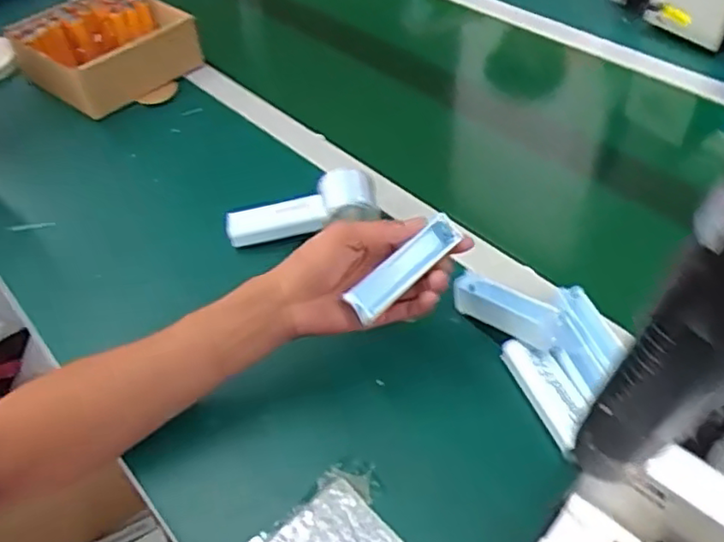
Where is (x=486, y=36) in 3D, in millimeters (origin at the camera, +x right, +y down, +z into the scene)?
(266, -502, 1371)

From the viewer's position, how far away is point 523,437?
1.636ft

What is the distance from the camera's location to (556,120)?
1.503 meters

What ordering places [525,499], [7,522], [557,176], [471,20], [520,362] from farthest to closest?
[557,176], [471,20], [7,522], [520,362], [525,499]

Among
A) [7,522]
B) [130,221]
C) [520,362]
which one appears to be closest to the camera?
[520,362]

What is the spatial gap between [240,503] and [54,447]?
5.44 inches

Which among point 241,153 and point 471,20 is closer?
point 241,153

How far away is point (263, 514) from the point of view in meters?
0.473

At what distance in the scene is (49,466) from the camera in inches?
17.76

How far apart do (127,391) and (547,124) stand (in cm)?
128.0

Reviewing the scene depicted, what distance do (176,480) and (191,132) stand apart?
483 mm

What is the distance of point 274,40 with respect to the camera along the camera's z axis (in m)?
1.241

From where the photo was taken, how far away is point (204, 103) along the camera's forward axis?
85.7 cm

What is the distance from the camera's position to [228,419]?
52.6cm

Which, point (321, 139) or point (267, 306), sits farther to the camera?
point (321, 139)

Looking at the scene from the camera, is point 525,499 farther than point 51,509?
No

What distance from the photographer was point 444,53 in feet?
4.656

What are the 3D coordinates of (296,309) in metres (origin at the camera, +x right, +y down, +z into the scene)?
(-0.050, 0.030, 0.489)

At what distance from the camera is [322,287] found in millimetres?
497

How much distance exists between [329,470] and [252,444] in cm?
6.9

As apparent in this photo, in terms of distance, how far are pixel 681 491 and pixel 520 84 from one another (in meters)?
1.275

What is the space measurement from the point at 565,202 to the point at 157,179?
1141 millimetres

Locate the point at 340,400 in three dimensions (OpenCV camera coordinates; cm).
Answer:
(-1.8, 10.8, 53.4)
